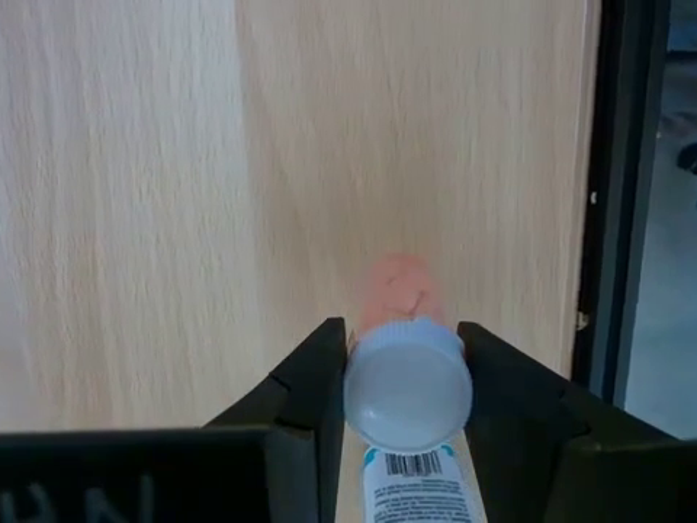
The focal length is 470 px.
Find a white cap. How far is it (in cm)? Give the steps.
Location: (408, 378)
Endpoints: (408, 321), (408, 452)
Size in pixels = 452 - 321 = 131 px
True size ≈ 2.6 cm
Distance = focal length · true size / size in pixels = 470 · 2.6 / 131 = 9.3 cm
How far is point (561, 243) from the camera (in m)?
0.172
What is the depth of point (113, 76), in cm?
15.1
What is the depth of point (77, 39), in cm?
14.8
